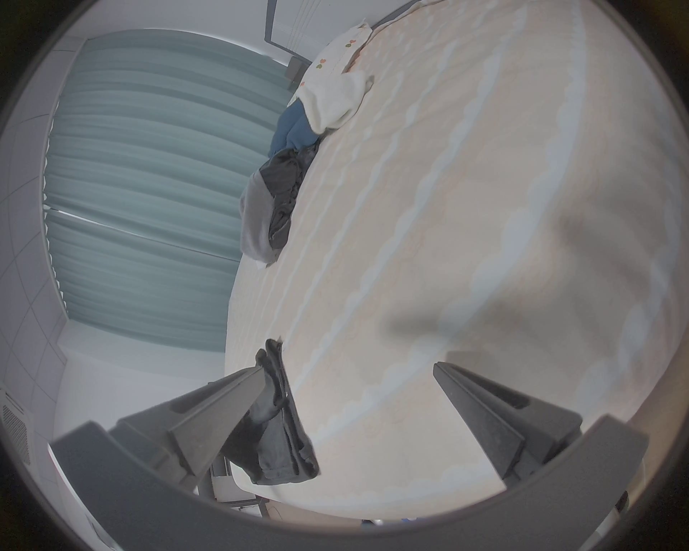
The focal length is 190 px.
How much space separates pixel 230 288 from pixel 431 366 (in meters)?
2.14

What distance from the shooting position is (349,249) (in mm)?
194

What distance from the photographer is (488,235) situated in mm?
87

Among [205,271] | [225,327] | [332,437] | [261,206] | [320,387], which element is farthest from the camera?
[225,327]

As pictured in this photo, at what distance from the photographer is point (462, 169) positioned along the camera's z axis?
10.5cm

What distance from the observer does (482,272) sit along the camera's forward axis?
0.09m

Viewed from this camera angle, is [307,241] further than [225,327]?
No

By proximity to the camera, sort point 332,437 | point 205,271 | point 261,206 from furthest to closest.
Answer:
point 205,271 → point 261,206 → point 332,437

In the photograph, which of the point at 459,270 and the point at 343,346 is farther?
the point at 343,346

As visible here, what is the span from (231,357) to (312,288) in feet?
2.85

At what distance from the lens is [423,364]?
0.338ft

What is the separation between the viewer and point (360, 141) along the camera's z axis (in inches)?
9.00

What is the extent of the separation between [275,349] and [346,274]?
198 millimetres

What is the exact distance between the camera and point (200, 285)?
1651 mm

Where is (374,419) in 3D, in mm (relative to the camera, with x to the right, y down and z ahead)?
(23, 109, 119)

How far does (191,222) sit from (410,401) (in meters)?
1.88

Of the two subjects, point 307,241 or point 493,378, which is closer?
point 493,378

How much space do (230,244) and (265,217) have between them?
1.48 m

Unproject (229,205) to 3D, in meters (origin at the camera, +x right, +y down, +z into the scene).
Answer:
(-0.967, -0.588, 1.358)

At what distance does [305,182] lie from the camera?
0.39m

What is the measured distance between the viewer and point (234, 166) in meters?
1.20

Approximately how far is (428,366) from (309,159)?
0.46 meters

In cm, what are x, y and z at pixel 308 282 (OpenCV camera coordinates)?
(-5.0, 1.0, 25.6)
